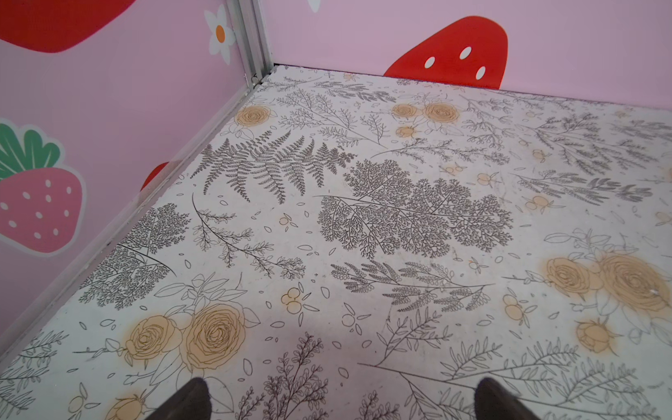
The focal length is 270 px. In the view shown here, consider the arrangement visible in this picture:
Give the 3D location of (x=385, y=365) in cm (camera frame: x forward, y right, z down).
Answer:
(15.2, 2.9, 8.5)

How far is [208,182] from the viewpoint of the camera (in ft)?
0.875

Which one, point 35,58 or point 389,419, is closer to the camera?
point 389,419

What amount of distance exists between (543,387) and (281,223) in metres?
0.197

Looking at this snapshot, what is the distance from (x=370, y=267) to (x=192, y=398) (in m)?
0.132

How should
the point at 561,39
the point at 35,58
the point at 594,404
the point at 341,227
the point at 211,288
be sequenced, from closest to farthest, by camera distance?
1. the point at 594,404
2. the point at 211,288
3. the point at 341,227
4. the point at 35,58
5. the point at 561,39

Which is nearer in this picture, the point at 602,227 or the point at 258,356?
the point at 258,356

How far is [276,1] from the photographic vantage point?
0.359 meters

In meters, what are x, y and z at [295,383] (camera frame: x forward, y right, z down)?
(0.150, -0.023, 0.093)

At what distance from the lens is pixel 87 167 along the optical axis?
274 millimetres

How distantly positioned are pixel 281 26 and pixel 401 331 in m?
0.377

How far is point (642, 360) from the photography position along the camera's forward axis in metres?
0.143

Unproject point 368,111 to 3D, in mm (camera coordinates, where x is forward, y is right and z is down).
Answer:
(322, 38, -104)

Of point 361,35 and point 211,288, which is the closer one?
point 211,288

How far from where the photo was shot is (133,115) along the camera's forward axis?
1.015 feet

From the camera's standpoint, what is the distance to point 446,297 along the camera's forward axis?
6.88 inches

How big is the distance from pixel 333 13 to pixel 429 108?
6.34 inches

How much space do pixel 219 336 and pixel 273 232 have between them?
7.9 centimetres

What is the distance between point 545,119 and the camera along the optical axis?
29.0 centimetres

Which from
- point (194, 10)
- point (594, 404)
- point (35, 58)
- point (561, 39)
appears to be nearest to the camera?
point (594, 404)

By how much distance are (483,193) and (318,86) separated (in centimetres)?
24.3

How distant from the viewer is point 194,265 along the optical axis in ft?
0.673

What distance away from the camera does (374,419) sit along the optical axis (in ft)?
0.445
